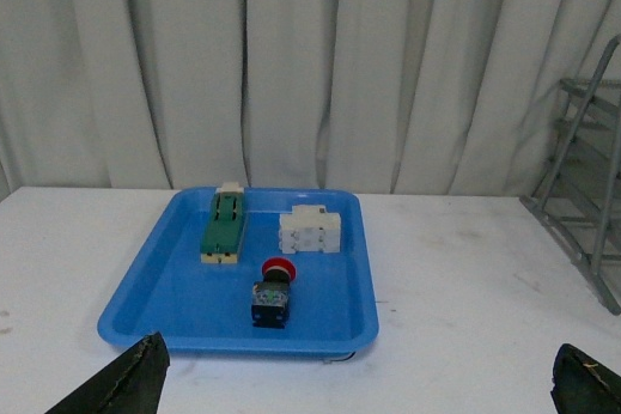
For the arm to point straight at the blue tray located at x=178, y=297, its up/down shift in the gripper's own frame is 246 mm down.
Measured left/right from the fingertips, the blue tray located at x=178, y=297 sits 151 mm to the left.
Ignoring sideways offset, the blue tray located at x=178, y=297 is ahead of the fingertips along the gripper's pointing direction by 343 mm.
